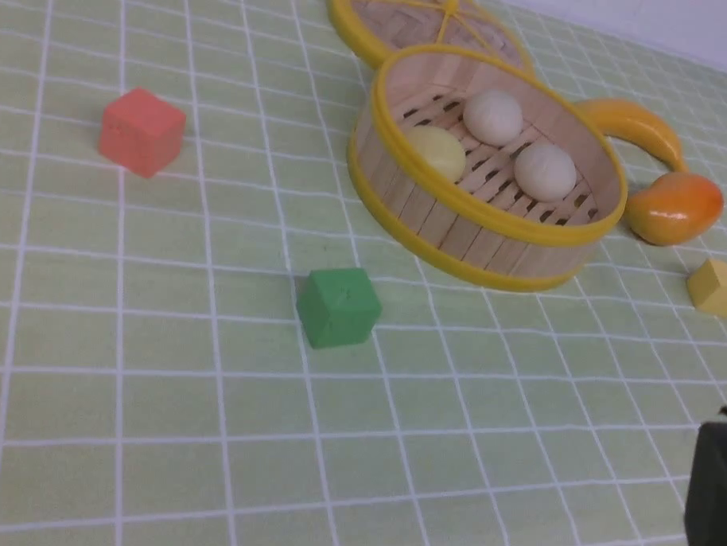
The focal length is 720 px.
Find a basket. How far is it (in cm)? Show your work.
Pixel: (507, 241)
Edge pixels: (370, 95), (594, 247)
Apparent size = √((594 - 370)² + (247 - 95)²) = 271 px
Physical size ≈ 19.9 cm
Distance = focal length × physical size / apparent size = 720 × 19.9 / 271 = 52.9 cm
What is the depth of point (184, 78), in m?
0.549
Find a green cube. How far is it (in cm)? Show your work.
Pixel: (337, 299)
Edge pixels: (298, 311), (378, 302)
Apparent size = √((378 - 298)² + (311 - 302)²) = 81 px
Physical size ≈ 4.9 cm
Distance = focal length × physical size / apparent size = 720 × 4.9 / 81 = 43.6 cm
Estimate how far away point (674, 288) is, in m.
0.677
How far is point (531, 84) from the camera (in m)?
0.632
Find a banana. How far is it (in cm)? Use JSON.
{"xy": [627, 122], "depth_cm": 74.0}
